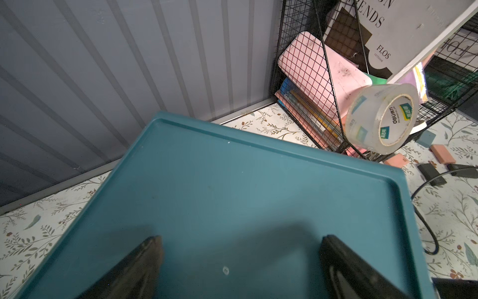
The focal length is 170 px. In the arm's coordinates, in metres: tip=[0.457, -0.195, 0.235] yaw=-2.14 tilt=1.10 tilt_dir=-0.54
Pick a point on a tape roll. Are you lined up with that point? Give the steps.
Tape roll: at (382, 113)
Going straight down, the gripper lands at: (238, 243)
Offset right in the picture ≈ 0.216 m
Offset up in the picture ≈ 0.175 m
Picture right, in the arm's axes = (cos(yaw), sin(yaw)) = (cos(-2.14), sin(-2.14)) = (-0.539, -0.842)
Picture up, in the arm's axes = (-sin(yaw), cos(yaw)) = (0.842, -0.539)
Move = offset right * picture right + offset up * picture up = 0.216 * (-0.539, -0.842) + 0.175 * (0.842, -0.539) = (0.031, -0.276) m
New position = tip + move = (0.457, -0.195) + (0.031, -0.276) = (0.488, -0.471) m
Distance to move = sqrt(0.031^2 + (-0.276)^2) = 0.278 m
Lined up (within 0.02 m)? 0.278 >= 0.02, so no
